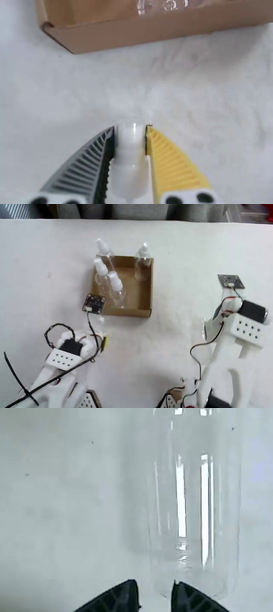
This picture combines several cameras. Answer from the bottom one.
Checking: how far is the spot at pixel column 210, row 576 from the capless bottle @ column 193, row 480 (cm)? approx. 5.4 cm
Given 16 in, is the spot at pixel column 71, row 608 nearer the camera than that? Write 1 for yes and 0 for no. 1
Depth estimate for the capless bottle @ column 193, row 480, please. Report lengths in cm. approx. 20.2 cm
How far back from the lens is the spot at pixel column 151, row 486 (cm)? approx. 20.6 cm
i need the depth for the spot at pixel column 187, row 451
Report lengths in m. approx. 0.198 m
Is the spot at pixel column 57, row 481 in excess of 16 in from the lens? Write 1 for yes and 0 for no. 0
